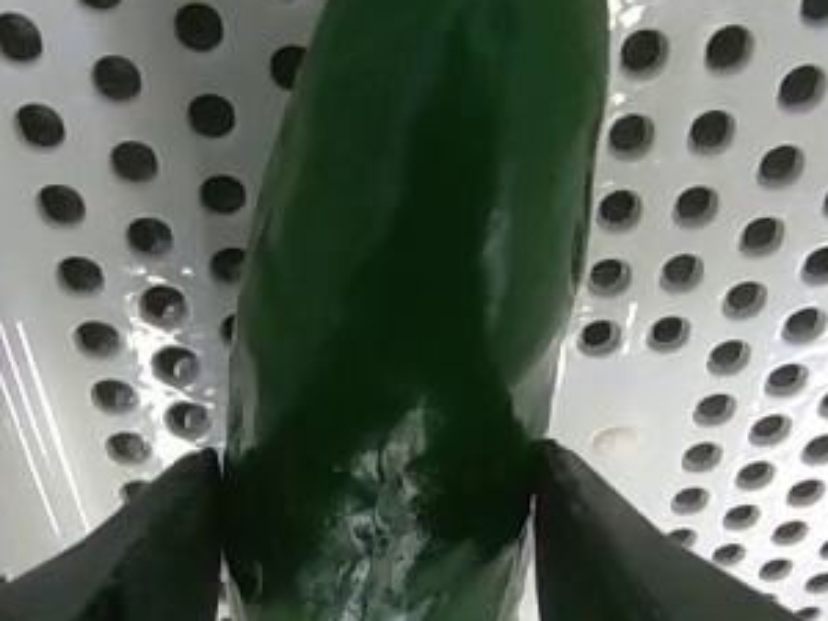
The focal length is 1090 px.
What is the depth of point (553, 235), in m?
0.111
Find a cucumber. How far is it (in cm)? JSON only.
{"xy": [415, 285], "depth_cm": 10.9}
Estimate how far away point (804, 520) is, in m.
0.202
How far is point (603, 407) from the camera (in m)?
0.177
